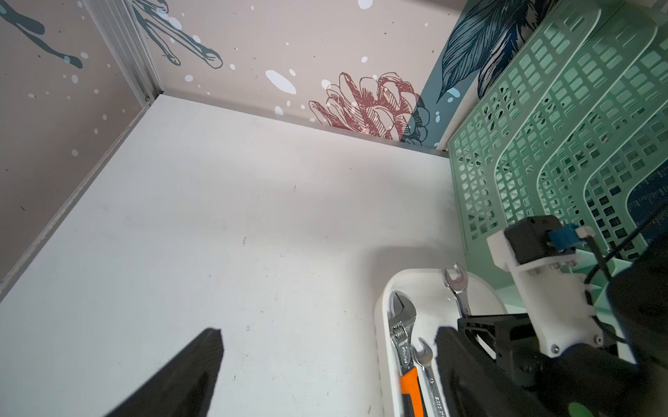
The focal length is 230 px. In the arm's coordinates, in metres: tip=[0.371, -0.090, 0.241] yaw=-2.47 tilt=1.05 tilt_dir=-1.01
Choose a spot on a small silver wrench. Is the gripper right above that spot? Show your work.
Small silver wrench: at (423, 357)
Where the gripper would land: (295, 355)
Offset right in the image: about 0.167 m
Offset up in the image: about -0.002 m
Image right, in the arm's axes = (cos(yaw), sin(yaw)) = (cos(-2.47), sin(-2.47)) = (-0.783, -0.622)
Image up, in the arm's axes = (-sin(yaw), cos(yaw)) = (0.622, -0.783)
Move = offset right * image right + offset up * image up = 0.167 * (-0.783, -0.622) + (-0.002) * (0.622, -0.783) = (-0.132, -0.102) m
New position = tip + move = (0.371, -0.090) + (-0.132, -0.102) = (0.239, -0.192) m
Length of the move = sqrt((-0.132)^2 + (-0.102)^2) = 0.167 m
Lined up (within 0.02 m)? 0.167 >= 0.02, so no
